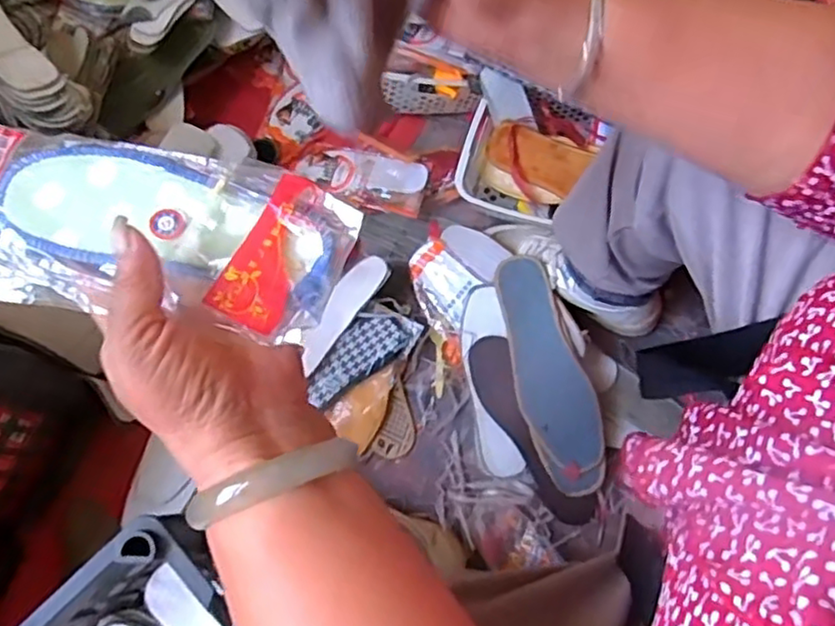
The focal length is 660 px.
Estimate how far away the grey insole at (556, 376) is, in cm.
76.4
